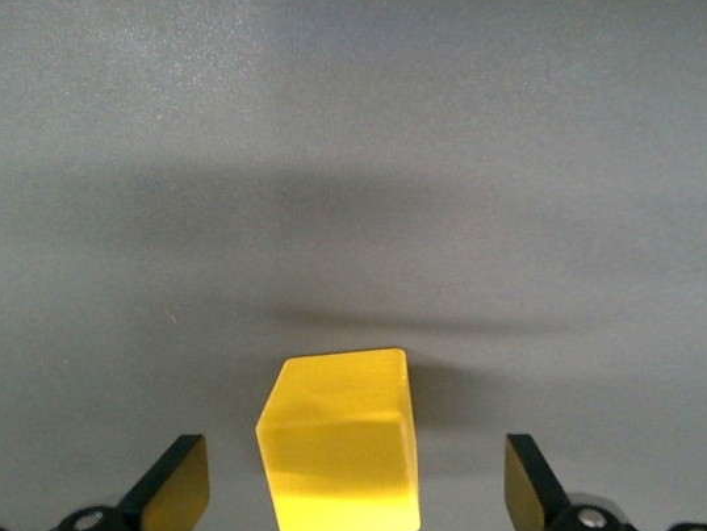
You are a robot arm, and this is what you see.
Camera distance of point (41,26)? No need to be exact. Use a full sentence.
The distance from the camera to point (41,26) is 18 centimetres.
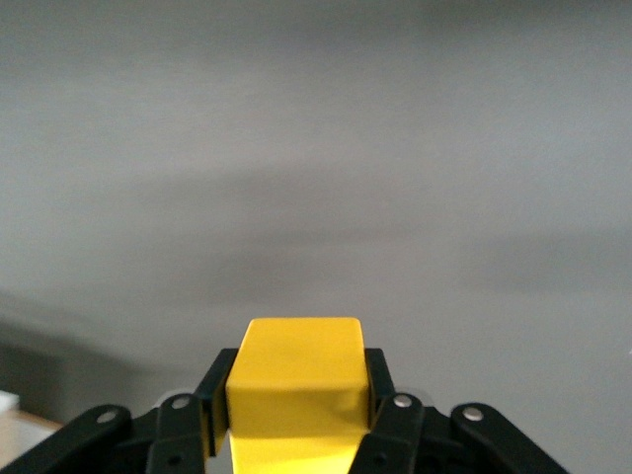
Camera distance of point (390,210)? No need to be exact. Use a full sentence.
The distance from the camera to point (390,210) is 37 centimetres.
